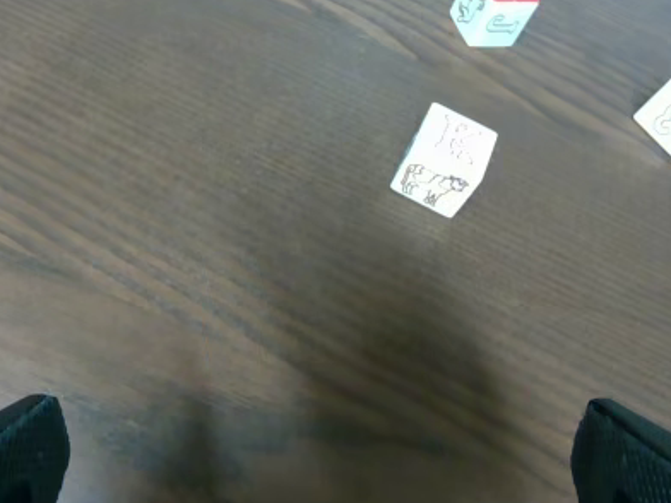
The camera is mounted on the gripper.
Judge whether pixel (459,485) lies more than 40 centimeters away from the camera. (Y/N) N
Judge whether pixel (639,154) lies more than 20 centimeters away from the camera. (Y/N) Y
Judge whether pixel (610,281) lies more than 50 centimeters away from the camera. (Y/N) N
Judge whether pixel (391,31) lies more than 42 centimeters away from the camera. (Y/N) N
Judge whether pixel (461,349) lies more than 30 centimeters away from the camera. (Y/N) N
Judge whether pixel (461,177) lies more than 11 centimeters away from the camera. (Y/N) Y
